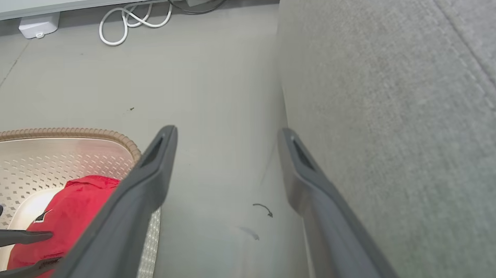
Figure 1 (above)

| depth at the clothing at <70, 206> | 11.7 in |
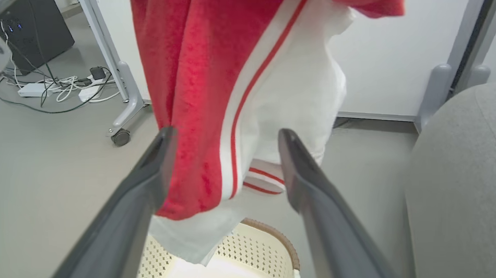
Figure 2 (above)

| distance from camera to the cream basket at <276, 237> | 17.2 in |
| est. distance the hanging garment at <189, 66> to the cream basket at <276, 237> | 15.2 in |
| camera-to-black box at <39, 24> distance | 56.5 in |
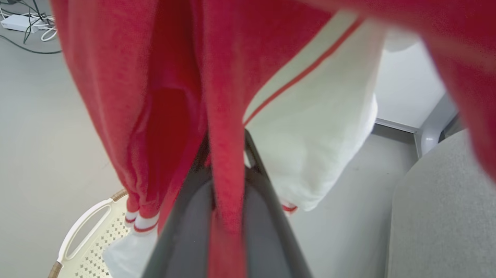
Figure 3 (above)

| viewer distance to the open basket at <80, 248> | 15.1 in |
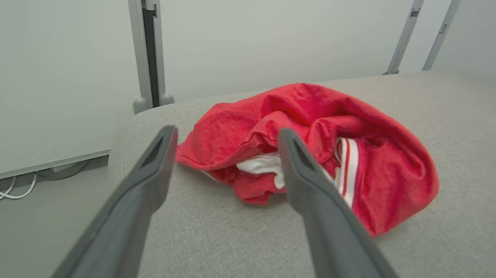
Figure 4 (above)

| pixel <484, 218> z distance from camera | 12.5 in |
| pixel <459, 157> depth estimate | 16.0 in |
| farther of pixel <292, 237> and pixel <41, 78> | Pixel <41, 78> |
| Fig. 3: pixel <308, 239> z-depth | 22.2 in |
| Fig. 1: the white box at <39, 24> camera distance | 24.1 in |
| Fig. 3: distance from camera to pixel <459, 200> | 12.7 in |
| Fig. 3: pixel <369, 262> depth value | 21.4 in |
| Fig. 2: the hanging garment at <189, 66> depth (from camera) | 4.4 in |
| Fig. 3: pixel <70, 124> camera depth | 28.7 in |
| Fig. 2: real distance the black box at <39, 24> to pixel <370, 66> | 74.2 in |
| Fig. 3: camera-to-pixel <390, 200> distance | 25.2 in |
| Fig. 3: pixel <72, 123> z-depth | 28.8 in |
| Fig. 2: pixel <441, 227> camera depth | 13.6 in |
